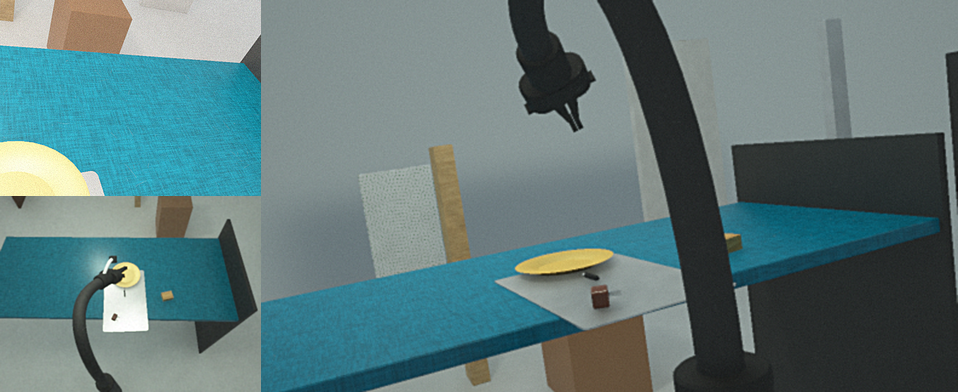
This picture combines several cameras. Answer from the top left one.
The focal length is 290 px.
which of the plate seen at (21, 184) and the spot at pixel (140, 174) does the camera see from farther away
The spot at pixel (140, 174).
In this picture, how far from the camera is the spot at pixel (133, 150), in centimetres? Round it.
48cm.
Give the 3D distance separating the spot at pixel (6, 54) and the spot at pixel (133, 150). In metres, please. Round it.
0.30m.
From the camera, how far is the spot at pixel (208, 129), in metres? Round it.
0.58m.
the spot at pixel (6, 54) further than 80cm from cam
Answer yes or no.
No.
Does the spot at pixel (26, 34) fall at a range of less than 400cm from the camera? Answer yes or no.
Yes.
